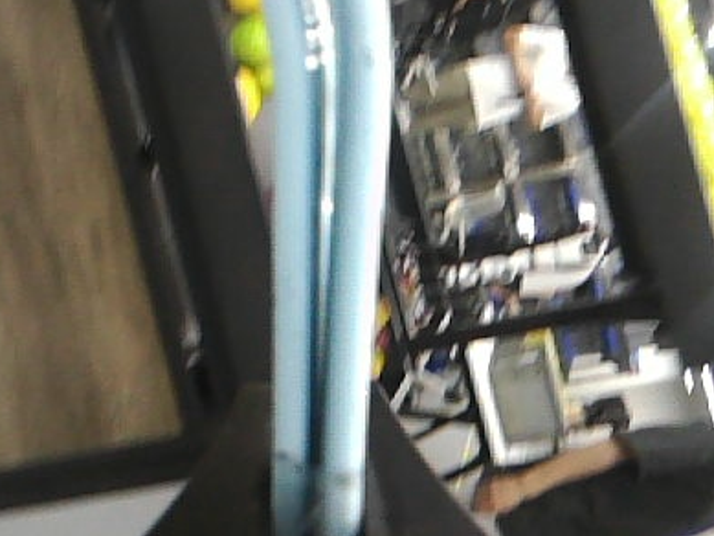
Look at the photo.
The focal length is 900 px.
What's the range from the camera to the pale bar at pixel (x=316, y=184)? (Unit: meters) -> 0.084 m
distance from camera to the spot at (x=127, y=224)? (Unit: meters) -> 1.279 m
Need depth of the spot at (x=298, y=347) from the camera. (Unit: meters) -> 0.087 m
does the spot at (x=33, y=386) sit closer to the lens than the spot at (x=366, y=48) does -> no
At what distance from the camera does the spot at (x=10, y=382) appear? (Unit: meters) -> 1.352 m
depth from camera for the spot at (x=283, y=101)
(Unit: meters) -> 0.082 m
